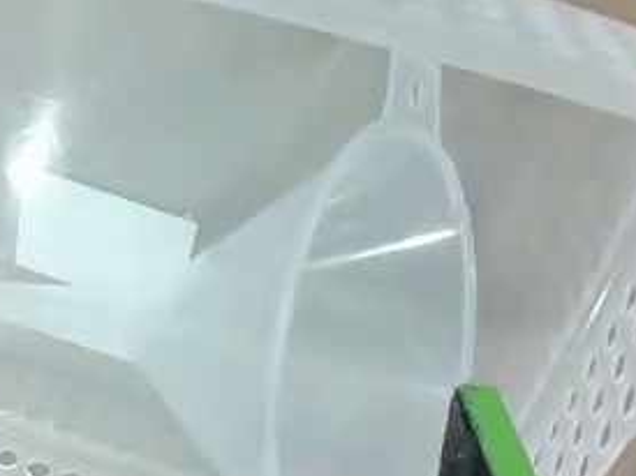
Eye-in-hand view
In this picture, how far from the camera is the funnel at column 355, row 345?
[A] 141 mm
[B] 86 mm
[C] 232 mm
[C]

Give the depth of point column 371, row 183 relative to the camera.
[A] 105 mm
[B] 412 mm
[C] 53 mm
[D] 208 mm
[D]

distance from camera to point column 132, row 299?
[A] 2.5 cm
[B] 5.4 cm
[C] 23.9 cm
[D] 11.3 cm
[C]

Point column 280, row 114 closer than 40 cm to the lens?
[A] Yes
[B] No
[A]

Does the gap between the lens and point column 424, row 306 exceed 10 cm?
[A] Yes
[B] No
[A]

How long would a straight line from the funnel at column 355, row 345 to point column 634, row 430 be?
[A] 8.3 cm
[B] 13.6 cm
[A]

